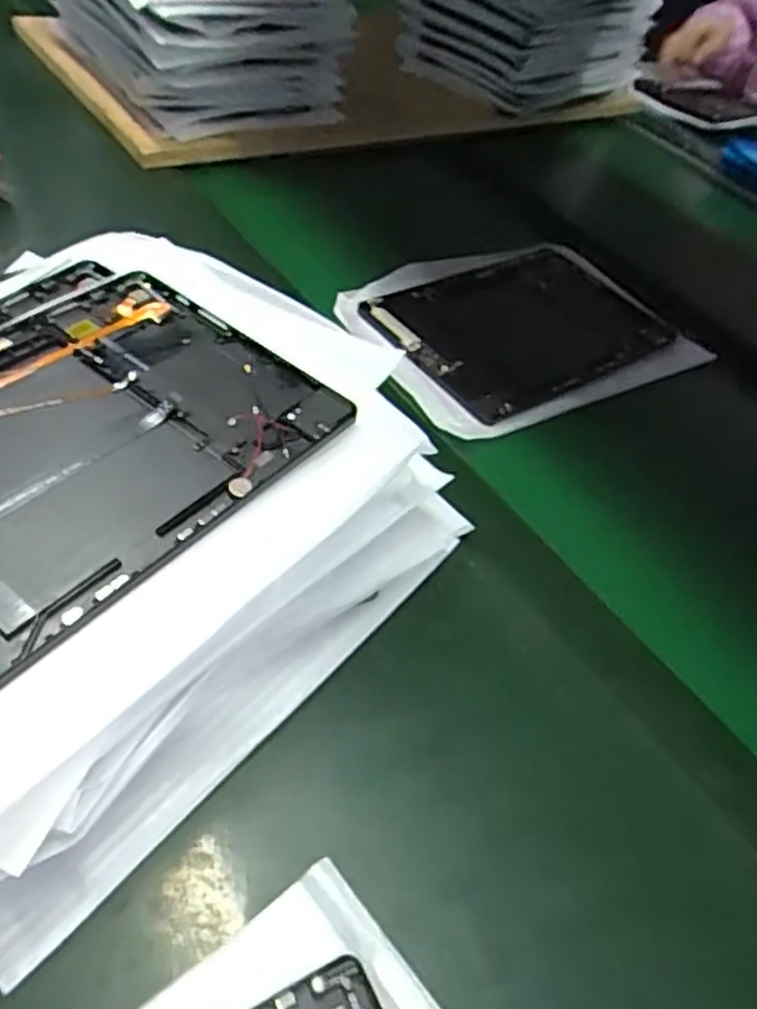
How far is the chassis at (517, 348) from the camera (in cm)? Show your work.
Opposite edges: (360, 307), (674, 337)
Physical size ≈ 26.0 cm
Apparent size = √((674 - 360)² + (337 - 307)²) = 315 px
Focal length ≈ 750 px
Depth = focal length · physical size / apparent size = 750 · 26.0 / 315 = 61.9 cm
